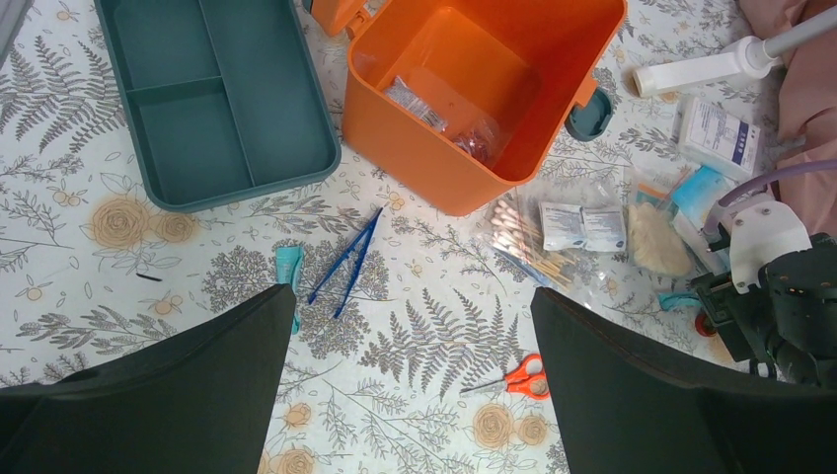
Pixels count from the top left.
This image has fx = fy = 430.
The approach depth from the fingertips to the floral cloth at pixel (431, 333) is about 10.5 cm.
For the fingers to line up with the orange rectangular plastic medicine kit at pixel (495, 58), the hand should shift 8.3 cm right.
The horizontal offset in the image from the tool tip to the floral cloth at pixel (431, 333) is 1.2 cm right.
The axial distance from the jaws to the tray at pixel (234, 135) is 23.0 cm.
Horizontally, the tray at pixel (234, 135) is offset from the gripper to the left.
Along the gripper's pointing direction, the orange rectangular plastic medicine kit at pixel (495, 58) lies ahead of the fingertips by 36.6 cm.
